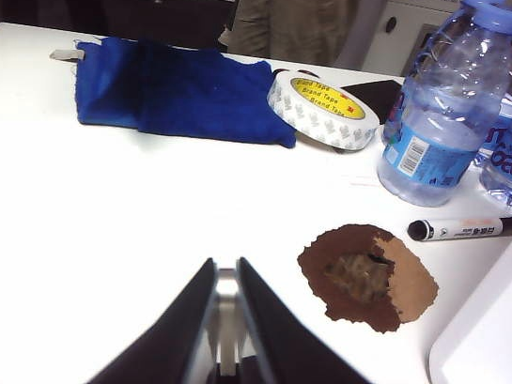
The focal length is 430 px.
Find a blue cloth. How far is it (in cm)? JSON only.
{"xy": [151, 87], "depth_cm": 46.1}
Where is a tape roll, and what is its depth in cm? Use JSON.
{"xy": [324, 112], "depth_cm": 41.9}
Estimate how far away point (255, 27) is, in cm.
134.2
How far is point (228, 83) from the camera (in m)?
0.498
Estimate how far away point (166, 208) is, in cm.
32.7
